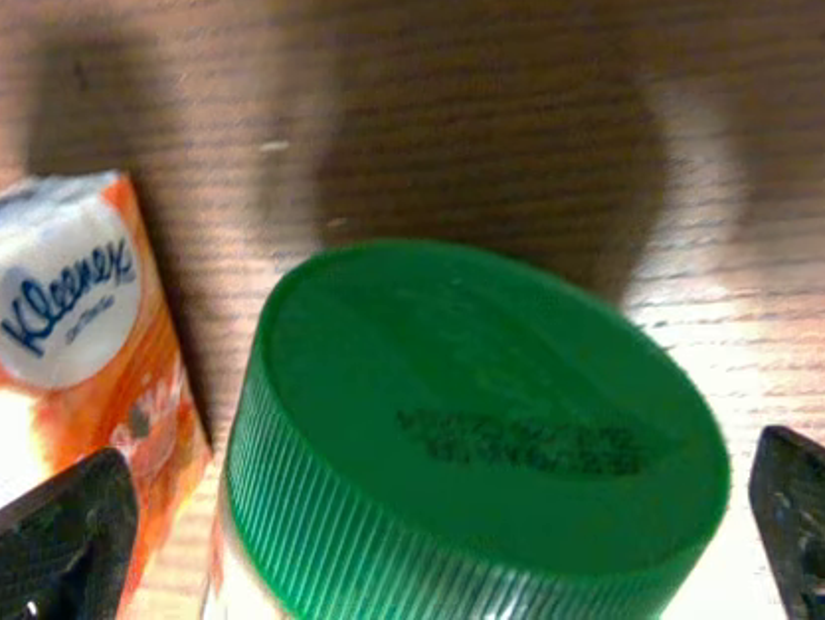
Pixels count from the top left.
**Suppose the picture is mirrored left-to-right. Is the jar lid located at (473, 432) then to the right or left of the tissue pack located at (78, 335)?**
left

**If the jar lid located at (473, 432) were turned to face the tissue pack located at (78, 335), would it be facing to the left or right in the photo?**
left

